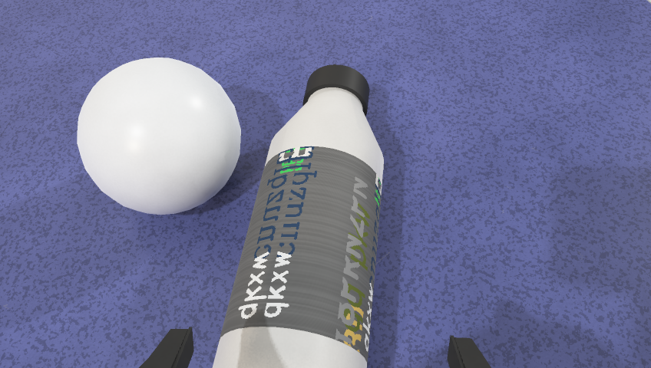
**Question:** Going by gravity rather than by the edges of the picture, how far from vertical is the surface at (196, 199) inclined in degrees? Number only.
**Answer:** 18

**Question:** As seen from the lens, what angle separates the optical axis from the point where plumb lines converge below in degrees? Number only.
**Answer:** 37

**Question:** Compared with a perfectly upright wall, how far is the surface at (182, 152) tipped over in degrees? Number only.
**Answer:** 27

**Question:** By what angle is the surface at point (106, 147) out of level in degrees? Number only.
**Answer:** 50

